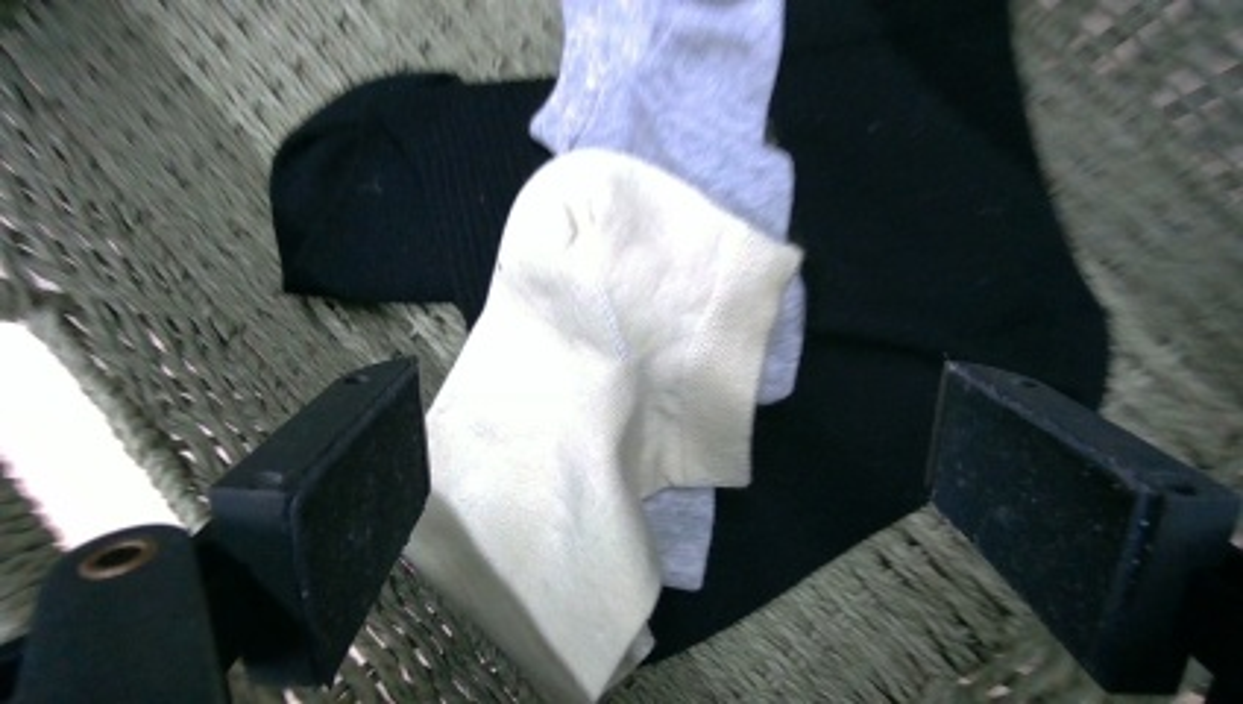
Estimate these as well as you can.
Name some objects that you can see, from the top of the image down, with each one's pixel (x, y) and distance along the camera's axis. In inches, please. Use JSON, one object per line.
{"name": "gray sock", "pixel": [681, 86], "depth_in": 7.2}
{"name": "black sock", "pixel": [400, 189], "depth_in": 7.8}
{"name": "black sock", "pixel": [927, 230], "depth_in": 7.2}
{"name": "white sock", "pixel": [614, 353], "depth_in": 6.0}

